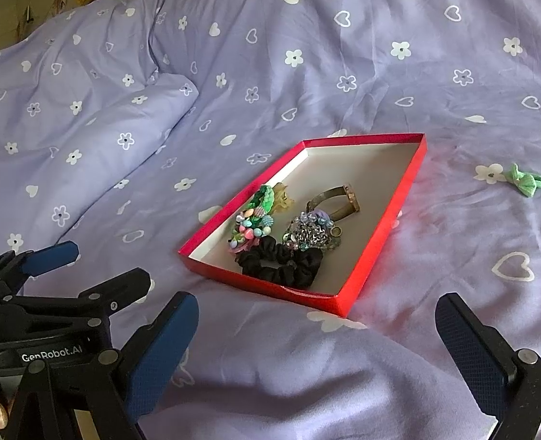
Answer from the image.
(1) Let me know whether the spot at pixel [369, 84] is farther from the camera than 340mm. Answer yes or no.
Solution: Yes
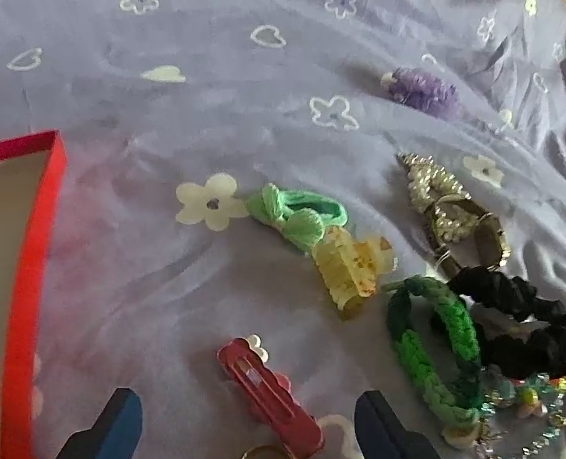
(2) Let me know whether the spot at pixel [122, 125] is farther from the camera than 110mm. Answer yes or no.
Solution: Yes
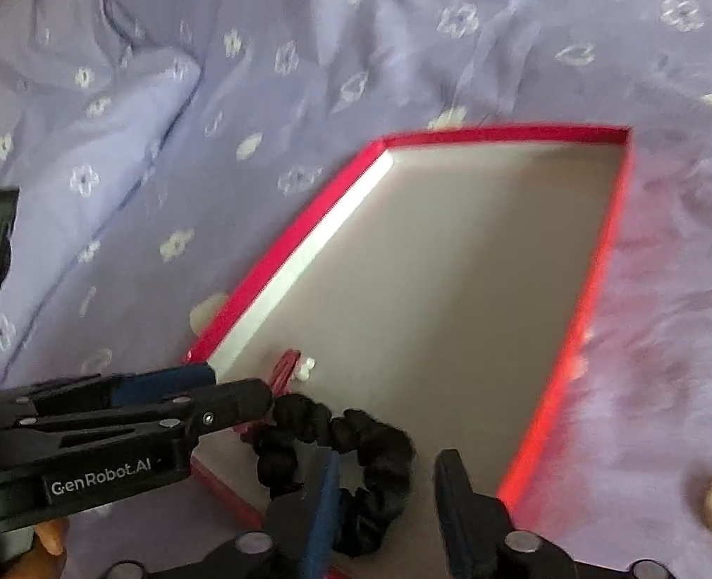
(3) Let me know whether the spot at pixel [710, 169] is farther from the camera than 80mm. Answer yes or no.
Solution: Yes
